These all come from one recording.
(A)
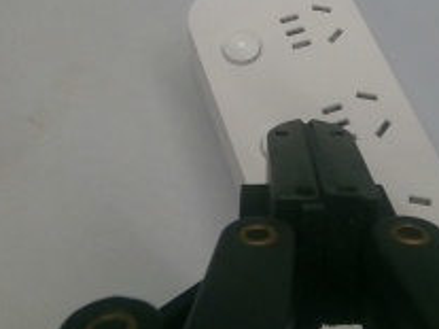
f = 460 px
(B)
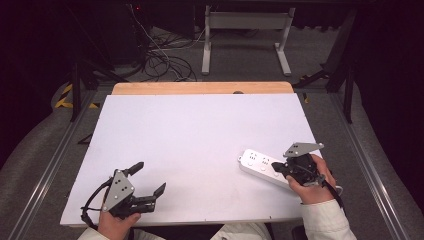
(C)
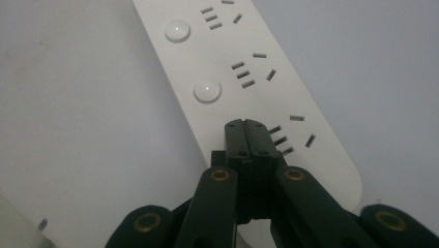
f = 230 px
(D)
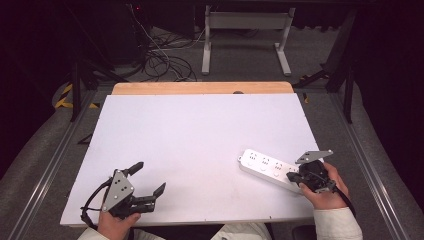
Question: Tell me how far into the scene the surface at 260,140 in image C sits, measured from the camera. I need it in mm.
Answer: 80

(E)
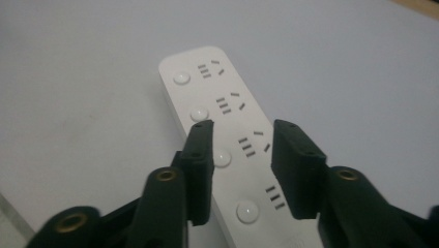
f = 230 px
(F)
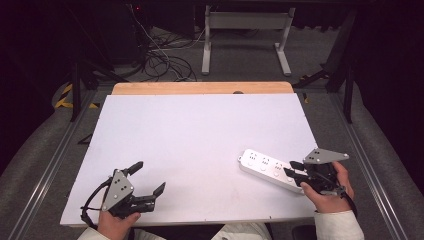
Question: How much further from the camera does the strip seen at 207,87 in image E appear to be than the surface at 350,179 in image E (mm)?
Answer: 135

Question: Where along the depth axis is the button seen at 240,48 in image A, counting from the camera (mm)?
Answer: 171

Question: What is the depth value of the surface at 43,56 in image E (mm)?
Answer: 245

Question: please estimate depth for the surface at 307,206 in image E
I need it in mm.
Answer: 74

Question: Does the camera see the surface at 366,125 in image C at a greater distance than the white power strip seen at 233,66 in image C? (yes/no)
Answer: yes

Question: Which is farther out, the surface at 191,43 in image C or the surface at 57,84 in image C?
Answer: surface at 57,84 in image C

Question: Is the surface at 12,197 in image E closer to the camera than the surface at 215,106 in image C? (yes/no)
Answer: no

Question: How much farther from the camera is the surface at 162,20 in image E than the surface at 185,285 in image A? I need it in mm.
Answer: 113

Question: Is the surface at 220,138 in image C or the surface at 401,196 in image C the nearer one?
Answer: surface at 220,138 in image C

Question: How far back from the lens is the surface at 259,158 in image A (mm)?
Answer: 158

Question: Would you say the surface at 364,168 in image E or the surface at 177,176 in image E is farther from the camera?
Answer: surface at 364,168 in image E

